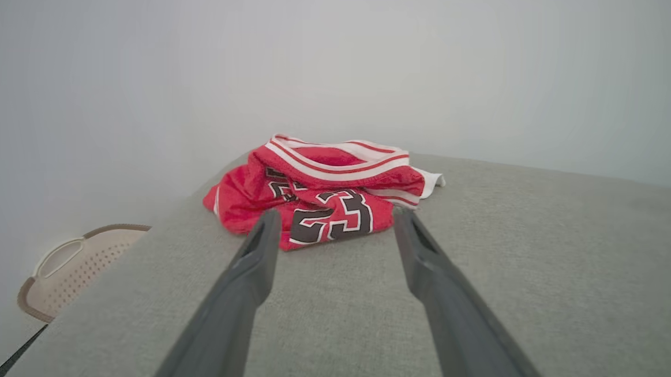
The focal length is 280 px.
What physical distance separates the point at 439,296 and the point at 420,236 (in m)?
0.02

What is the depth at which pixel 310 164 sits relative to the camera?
0.983 feet

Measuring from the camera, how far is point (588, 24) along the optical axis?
44.3cm

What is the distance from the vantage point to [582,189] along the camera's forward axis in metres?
0.37

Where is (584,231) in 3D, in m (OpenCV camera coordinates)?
(0.263, 0.046, 0.294)

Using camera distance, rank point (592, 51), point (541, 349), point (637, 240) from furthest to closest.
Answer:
1. point (592, 51)
2. point (637, 240)
3. point (541, 349)

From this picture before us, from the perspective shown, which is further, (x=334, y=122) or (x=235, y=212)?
(x=334, y=122)

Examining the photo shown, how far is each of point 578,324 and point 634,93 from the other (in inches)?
20.71

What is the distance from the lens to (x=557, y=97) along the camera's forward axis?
0.52 meters

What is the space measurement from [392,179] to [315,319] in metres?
0.15

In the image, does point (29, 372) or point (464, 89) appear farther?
point (464, 89)

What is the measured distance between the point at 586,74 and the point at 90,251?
1.10 m

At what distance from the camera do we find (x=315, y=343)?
0.704 ft

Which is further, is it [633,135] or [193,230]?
[633,135]

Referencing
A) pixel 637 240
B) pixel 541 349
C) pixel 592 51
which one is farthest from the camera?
pixel 592 51

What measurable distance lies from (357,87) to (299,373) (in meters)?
0.53

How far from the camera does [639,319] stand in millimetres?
212

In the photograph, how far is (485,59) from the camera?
509 millimetres

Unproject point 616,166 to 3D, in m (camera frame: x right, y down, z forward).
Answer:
(0.568, -0.043, 0.548)

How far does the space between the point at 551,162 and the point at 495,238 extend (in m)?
0.42

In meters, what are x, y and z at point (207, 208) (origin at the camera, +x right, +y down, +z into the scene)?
(-0.164, 0.026, 0.366)

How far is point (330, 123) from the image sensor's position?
0.65 meters

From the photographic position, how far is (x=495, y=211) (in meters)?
0.33
